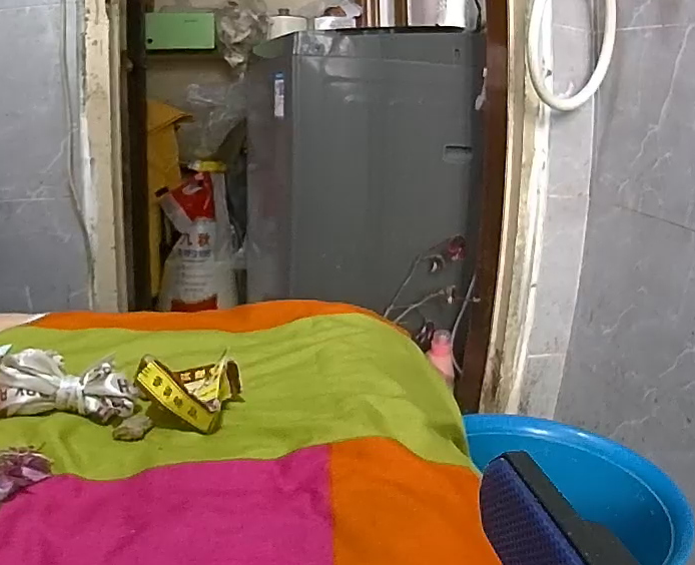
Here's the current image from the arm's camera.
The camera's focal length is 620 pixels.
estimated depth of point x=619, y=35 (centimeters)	90.6
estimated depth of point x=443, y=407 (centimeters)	40.0
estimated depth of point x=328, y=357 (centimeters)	44.0
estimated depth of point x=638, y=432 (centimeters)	92.0
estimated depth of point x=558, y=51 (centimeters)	97.4
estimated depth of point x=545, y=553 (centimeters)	8.8
